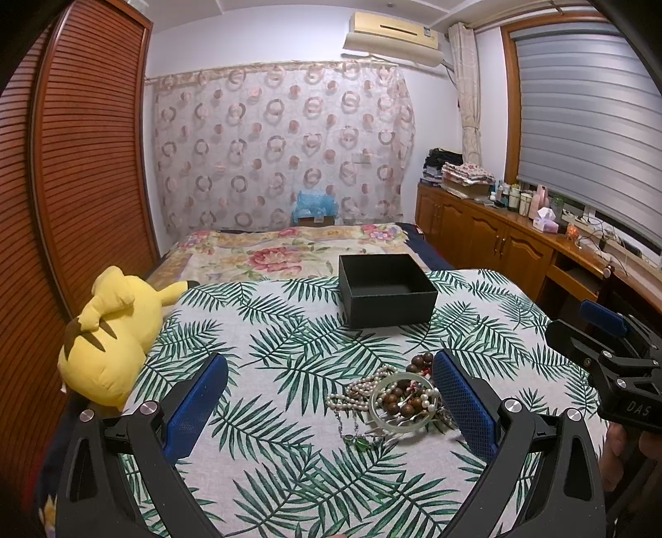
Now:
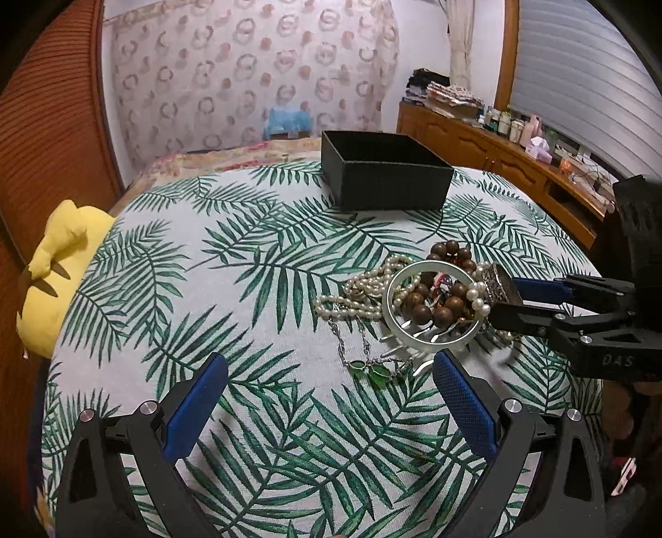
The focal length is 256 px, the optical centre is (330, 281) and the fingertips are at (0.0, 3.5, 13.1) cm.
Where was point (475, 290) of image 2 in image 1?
[428, 395]
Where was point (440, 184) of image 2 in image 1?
[427, 305]
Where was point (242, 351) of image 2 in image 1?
[278, 425]
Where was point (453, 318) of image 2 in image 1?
[414, 411]
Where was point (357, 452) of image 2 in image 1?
[343, 486]
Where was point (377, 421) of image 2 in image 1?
[357, 470]
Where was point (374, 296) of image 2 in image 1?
[365, 395]
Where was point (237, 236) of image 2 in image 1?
[274, 345]
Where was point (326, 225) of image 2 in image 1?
[338, 341]
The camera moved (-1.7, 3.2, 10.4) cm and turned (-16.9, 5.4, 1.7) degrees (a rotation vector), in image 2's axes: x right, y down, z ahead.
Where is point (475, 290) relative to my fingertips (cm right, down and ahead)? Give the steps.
Match in image 1: (428, 395)
Lens distortion: noticeable, but triangulation still works here
Corrected for the turn = (428, 395) rotated by (16.9, -5.4, -1.7) degrees = (397, 309)
Parallax in x = 397 - 475 = -78 px
Pixels from centre = 397 - 330 = 67 px
Depth = (focal length · move right - pixels from centre · move ahead) / parallax = (256 · (-1.7) - 67 · 10.4) / (-78) = (-435.2 - 696.8) / (-78) = -1132 / (-78) = 14.5 cm
Right of the camera ≈ 9.3 cm
Down from the camera ≈ 0.5 cm
From the fingertips = (right, down, depth) - fingertips = (9.3, 0.5, 14.5) - (0.0, 3.5, 13.1) = (9.3, -3.0, 1.4) cm
Between the fingers? no
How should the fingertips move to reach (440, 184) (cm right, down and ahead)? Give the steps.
Match in image 1: (427, 305)
Lens distortion: too large to triangulate
Depth ≈ 24.8 cm
Right of the camera ≈ 12.1 cm
Down from the camera ≈ -10.7 cm
From the fingertips = (right, down, depth) - fingertips = (12.1, -10.7, 24.8) - (0.0, 3.5, 13.1) = (12.1, -14.2, 11.7) cm
Between the fingers? no
